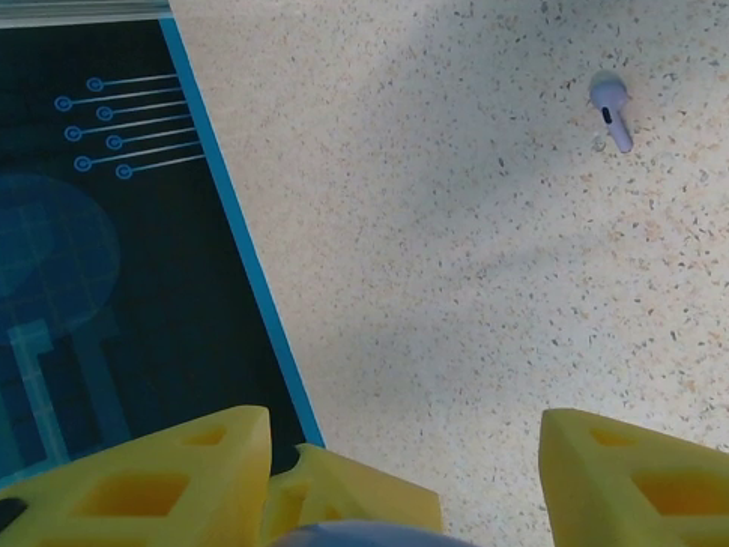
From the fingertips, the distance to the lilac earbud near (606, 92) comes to twenty-one centimetres.
